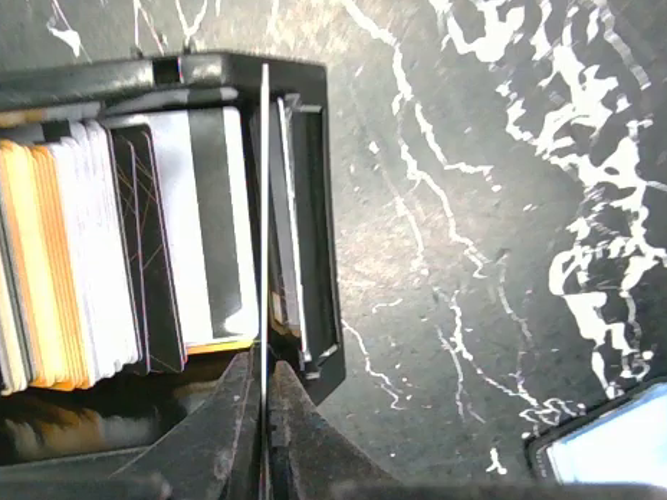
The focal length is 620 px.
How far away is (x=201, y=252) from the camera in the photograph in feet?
0.599

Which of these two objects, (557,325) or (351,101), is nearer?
(351,101)

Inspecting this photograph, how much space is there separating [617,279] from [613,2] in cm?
9.7

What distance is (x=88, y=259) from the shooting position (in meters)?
0.174

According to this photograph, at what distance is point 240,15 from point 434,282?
109 millimetres

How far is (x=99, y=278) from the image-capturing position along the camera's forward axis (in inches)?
6.93

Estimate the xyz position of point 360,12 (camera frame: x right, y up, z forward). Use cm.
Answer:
(0.7, 7.0, 19.0)

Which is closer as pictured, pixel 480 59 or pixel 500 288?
pixel 480 59

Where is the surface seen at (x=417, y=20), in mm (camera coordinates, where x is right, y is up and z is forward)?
(25, 69, 195)

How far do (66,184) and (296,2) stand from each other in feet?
0.277

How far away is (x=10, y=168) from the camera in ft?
0.554

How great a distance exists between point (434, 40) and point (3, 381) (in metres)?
0.169

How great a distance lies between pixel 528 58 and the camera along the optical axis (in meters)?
0.208

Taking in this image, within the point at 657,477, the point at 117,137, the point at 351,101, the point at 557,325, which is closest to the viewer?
the point at 117,137

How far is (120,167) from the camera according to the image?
17.1cm

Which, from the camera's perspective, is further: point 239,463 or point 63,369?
point 63,369

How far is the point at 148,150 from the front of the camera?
172 millimetres

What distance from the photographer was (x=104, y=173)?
6.73 inches

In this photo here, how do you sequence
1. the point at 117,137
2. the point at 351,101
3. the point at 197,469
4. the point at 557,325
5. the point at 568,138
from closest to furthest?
the point at 197,469
the point at 117,137
the point at 351,101
the point at 568,138
the point at 557,325

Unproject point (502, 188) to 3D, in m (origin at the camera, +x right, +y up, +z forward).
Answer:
(0.057, 0.020, 0.220)

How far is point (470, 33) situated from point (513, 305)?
97 millimetres

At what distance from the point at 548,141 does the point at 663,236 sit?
0.064 metres

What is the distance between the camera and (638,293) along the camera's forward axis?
9.77 inches
